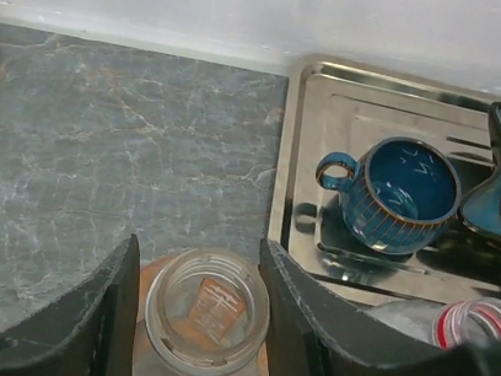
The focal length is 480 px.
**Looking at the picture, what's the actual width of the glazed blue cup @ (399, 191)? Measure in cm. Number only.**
9.2

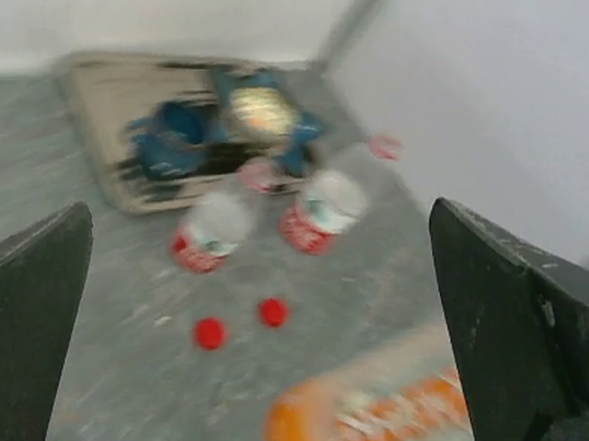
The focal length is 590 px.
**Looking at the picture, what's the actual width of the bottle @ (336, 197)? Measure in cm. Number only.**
6.8

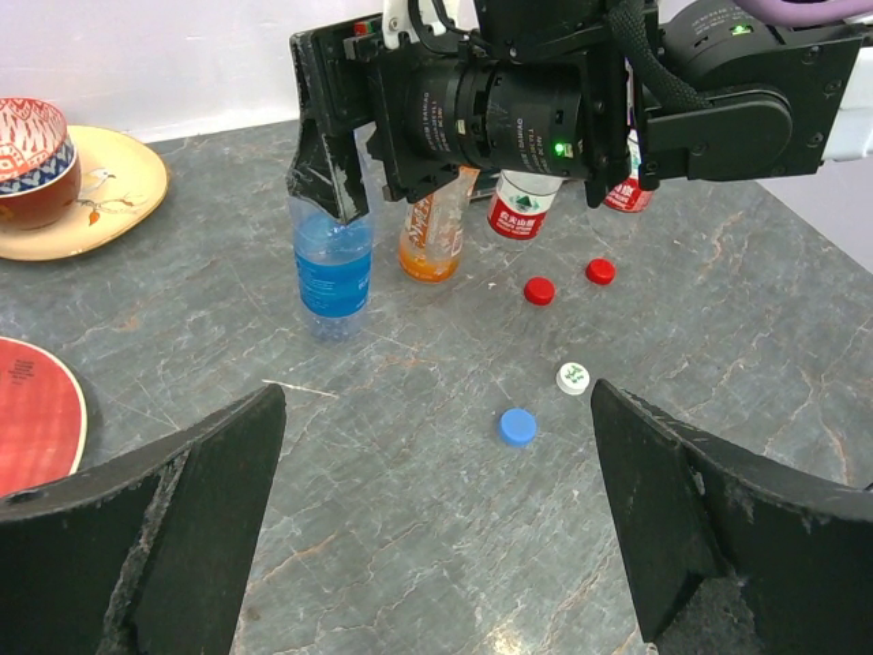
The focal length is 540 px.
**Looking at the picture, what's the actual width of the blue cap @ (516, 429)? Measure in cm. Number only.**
3.2

